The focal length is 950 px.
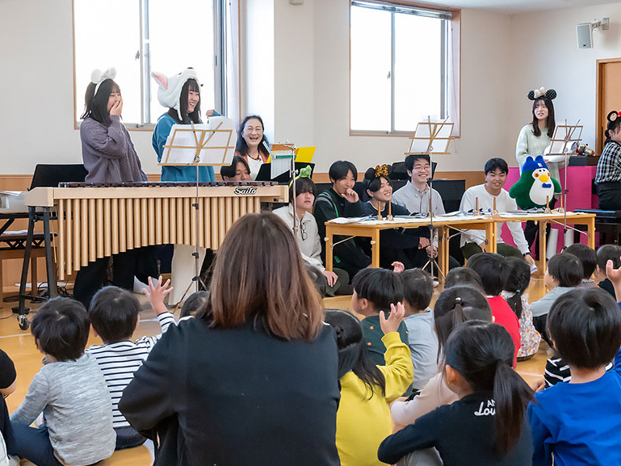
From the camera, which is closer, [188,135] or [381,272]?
[381,272]

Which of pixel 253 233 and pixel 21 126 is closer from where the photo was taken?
pixel 253 233

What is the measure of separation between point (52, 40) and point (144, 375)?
676 cm

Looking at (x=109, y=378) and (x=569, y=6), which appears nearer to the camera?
(x=109, y=378)

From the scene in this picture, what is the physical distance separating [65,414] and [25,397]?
15 cm

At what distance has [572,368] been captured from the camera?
2606 millimetres

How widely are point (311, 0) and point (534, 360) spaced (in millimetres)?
5732

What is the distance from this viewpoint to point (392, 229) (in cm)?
751

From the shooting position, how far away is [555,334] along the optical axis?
8.35 ft

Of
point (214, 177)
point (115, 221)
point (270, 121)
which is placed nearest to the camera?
point (115, 221)

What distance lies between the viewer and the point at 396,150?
11.2m

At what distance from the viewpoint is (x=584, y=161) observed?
10857 millimetres

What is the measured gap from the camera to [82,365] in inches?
124

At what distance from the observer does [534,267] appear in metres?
8.32

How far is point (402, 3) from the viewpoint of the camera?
1126cm

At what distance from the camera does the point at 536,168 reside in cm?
872

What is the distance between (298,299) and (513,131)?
36.2 feet

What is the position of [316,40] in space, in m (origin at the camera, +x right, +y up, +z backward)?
(0.05, 2.05, -10.21)

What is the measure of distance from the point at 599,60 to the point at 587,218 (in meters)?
4.00

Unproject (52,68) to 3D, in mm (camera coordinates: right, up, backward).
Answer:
(-2235, 1432, -8120)

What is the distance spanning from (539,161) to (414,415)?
6384 millimetres

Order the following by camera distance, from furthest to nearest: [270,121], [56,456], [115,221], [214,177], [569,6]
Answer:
[569,6] → [270,121] → [214,177] → [115,221] → [56,456]

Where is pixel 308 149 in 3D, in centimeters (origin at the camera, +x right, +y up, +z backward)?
(-2, 66, -755)
